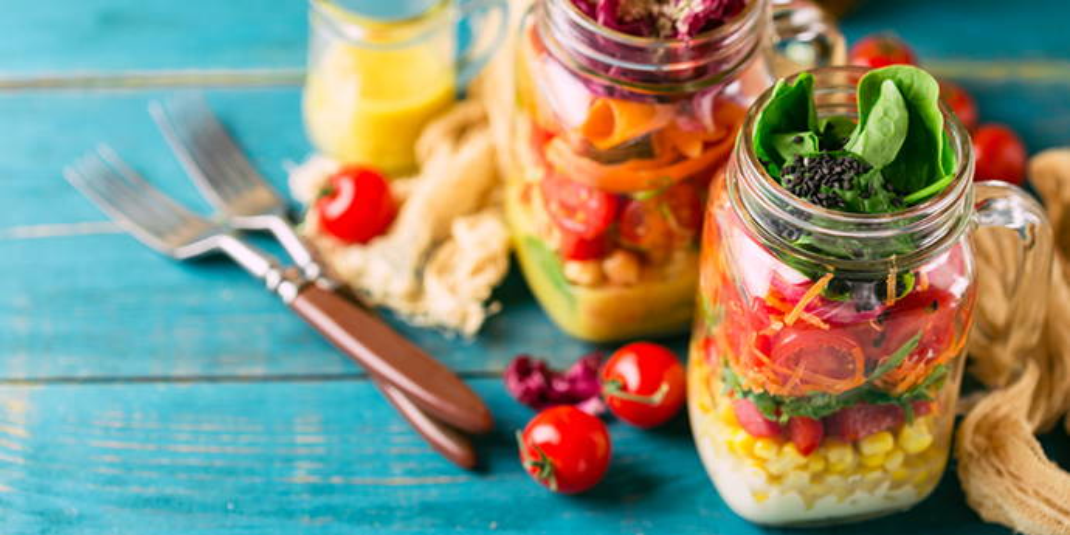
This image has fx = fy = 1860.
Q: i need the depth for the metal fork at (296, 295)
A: approx. 63.4cm
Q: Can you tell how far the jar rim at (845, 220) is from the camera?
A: approx. 51.6cm
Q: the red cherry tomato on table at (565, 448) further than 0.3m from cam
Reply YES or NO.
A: YES
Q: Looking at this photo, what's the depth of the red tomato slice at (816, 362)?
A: approx. 54.4cm
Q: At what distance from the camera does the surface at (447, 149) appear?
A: approx. 69.6cm
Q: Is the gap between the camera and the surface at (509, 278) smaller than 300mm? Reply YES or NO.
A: NO
